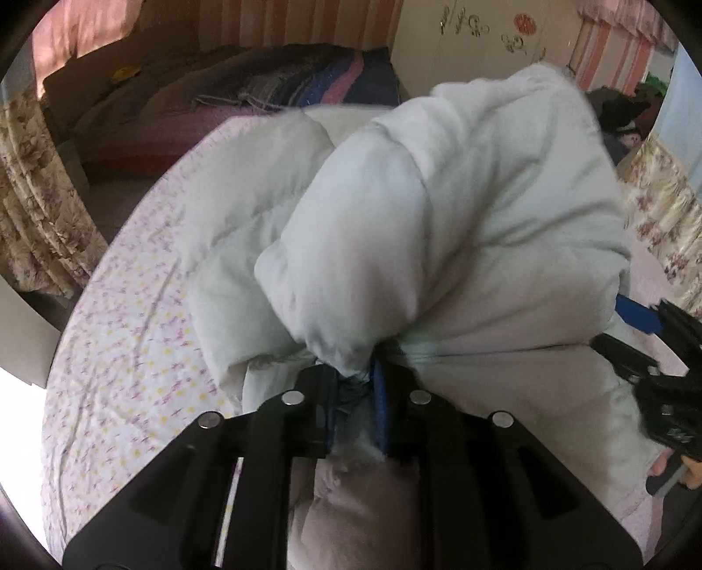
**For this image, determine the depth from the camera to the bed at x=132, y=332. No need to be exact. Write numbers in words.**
five inches

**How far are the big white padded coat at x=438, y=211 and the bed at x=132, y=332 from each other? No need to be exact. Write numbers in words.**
seven inches

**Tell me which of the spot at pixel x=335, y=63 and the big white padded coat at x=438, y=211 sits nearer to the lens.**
the big white padded coat at x=438, y=211

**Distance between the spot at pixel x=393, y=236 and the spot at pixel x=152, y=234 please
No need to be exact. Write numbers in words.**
seven inches

